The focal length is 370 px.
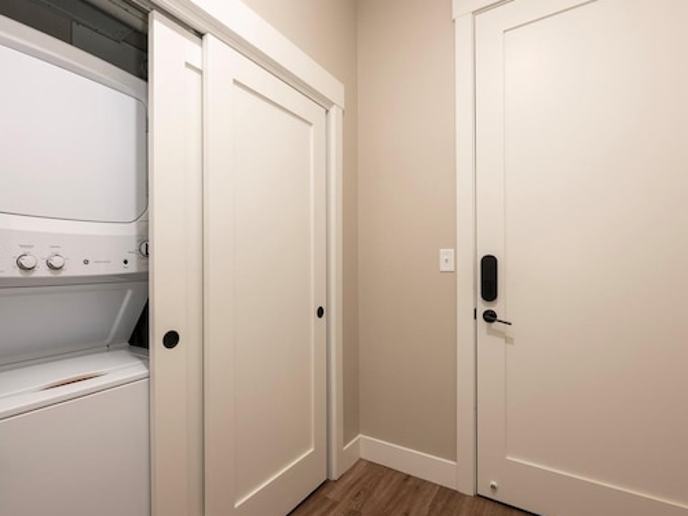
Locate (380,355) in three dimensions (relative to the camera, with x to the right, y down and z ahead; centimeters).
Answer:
(20, 57, 216)

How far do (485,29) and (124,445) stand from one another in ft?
7.48

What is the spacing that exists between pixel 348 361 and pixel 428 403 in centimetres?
48

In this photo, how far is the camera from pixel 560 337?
170 centimetres

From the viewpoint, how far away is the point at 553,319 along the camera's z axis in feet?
5.64

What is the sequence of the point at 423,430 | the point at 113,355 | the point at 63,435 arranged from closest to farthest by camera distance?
1. the point at 63,435
2. the point at 113,355
3. the point at 423,430

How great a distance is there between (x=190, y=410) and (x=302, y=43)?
167cm

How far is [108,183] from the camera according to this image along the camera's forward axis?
3.89 ft

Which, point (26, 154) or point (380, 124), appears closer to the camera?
point (26, 154)

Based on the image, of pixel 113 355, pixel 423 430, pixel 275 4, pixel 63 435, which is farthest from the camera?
pixel 423 430

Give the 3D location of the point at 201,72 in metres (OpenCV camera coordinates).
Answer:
(-0.52, -0.67, 1.32)

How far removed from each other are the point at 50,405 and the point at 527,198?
1935 millimetres

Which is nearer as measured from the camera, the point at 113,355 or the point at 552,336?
the point at 113,355

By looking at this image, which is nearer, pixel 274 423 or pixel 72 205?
pixel 72 205

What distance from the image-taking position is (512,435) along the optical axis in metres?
1.79

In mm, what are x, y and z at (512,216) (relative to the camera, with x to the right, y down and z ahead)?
(781, -191, 1801)

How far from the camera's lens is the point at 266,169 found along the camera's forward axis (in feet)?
5.23

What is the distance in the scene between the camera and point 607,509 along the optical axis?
1.60m

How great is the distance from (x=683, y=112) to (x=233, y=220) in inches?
69.4

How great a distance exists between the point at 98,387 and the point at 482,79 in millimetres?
2030

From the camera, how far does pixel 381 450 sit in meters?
2.12

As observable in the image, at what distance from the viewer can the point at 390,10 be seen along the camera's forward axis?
6.99ft

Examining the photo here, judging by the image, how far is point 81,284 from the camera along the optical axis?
1.16 m
